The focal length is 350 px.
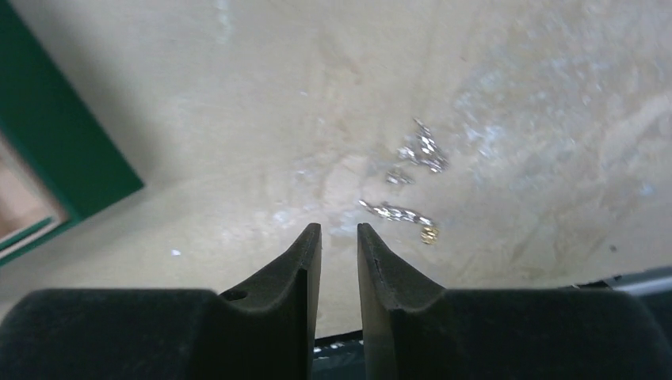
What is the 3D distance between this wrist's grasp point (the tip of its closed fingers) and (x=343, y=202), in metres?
0.079

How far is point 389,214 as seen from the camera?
0.230 m

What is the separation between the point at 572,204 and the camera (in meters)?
0.224

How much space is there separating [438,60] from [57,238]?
0.931 feet

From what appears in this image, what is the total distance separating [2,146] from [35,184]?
0.021m

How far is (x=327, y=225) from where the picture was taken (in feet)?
0.766

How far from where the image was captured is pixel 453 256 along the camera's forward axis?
0.239 metres

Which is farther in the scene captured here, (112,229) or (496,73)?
(112,229)

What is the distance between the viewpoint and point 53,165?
172 millimetres

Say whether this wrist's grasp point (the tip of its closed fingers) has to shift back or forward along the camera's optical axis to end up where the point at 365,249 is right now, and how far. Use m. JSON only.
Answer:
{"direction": "back", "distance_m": 0.035}

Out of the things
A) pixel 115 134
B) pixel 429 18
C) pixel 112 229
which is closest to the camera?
pixel 429 18

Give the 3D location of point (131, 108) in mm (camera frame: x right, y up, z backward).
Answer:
(-131, 54, -211)

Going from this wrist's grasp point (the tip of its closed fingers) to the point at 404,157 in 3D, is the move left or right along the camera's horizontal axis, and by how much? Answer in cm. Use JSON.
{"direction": "right", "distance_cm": 4.1}

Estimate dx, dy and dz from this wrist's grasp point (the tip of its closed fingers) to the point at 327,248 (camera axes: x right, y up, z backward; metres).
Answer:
(-0.009, -0.022, -0.090)

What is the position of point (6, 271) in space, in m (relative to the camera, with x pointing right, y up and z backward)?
(-0.248, -0.056, -0.252)

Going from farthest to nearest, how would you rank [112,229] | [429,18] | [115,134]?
[112,229], [115,134], [429,18]

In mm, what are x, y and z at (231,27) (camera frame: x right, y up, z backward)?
(-63, 96, -195)

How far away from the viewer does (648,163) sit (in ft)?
0.702

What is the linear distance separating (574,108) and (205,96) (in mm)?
223

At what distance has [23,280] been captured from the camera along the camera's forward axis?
0.254 metres

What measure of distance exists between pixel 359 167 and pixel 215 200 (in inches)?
3.87

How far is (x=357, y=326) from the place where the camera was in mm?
260

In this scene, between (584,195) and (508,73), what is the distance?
0.096 metres

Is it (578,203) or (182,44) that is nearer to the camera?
(182,44)

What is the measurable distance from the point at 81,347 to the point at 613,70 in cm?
26.1

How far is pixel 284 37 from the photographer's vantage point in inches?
7.73

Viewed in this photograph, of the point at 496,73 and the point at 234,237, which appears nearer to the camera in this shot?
the point at 496,73
